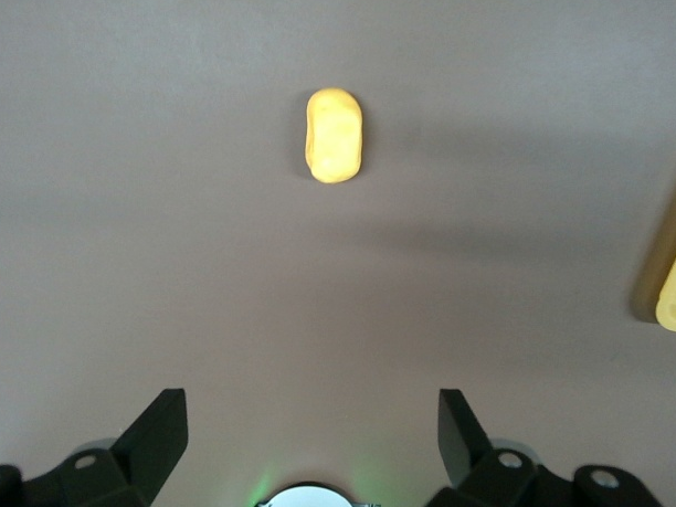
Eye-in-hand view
### depth of the surface at (338,95)
It's about 0.395 m away.

### How far off is the surface at (384,496) from the surface at (49,285)?
About 0.559 m apart.

### depth check: the surface at (49,285) vs the surface at (226,11), which is farther
The surface at (49,285) is deeper.

### By what amount is the surface at (384,496) deeper than the surface at (641,62)?
0.230 m behind.

